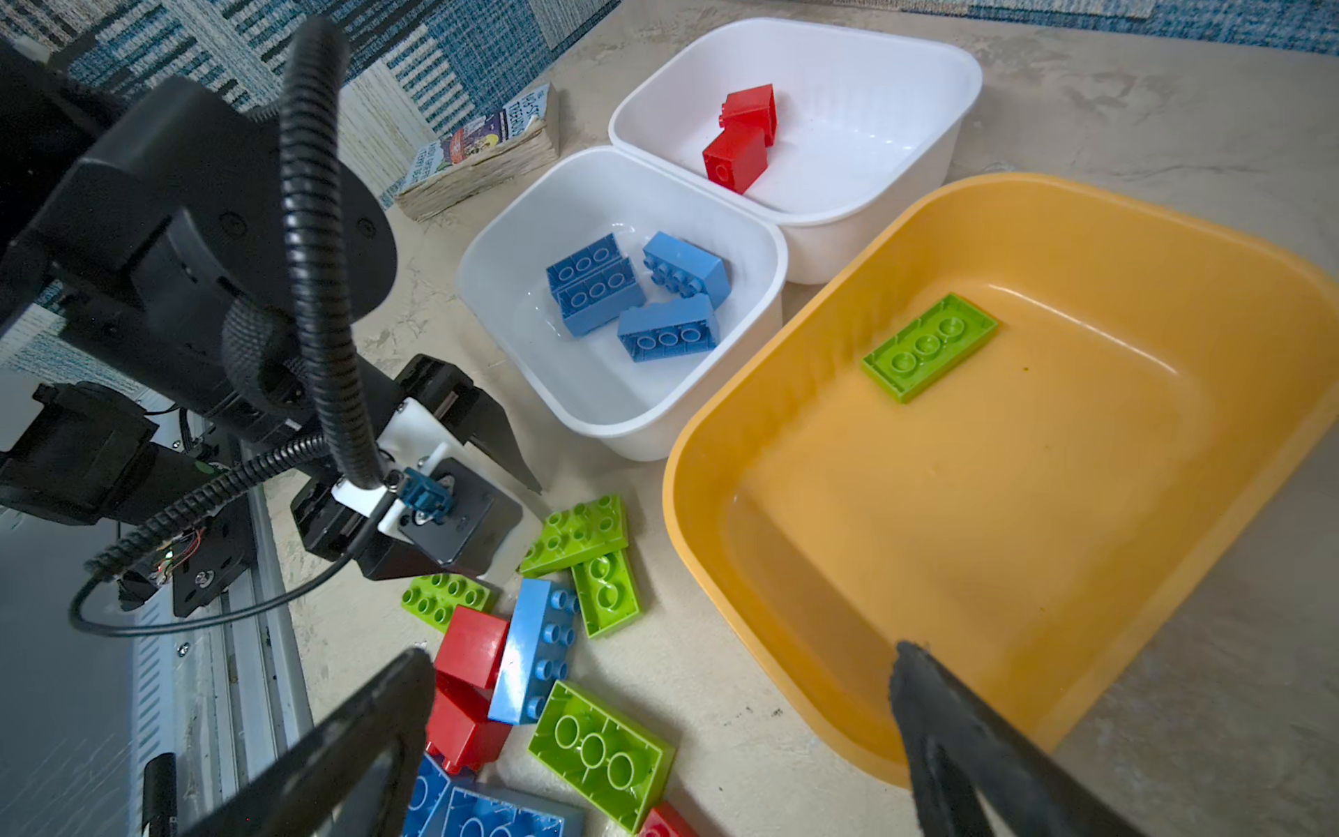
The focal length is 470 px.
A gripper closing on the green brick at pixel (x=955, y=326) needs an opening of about 34mm.
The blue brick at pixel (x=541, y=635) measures 33mm across.
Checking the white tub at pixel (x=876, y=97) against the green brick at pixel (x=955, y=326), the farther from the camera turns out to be the white tub.
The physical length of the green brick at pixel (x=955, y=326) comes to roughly 69mm.
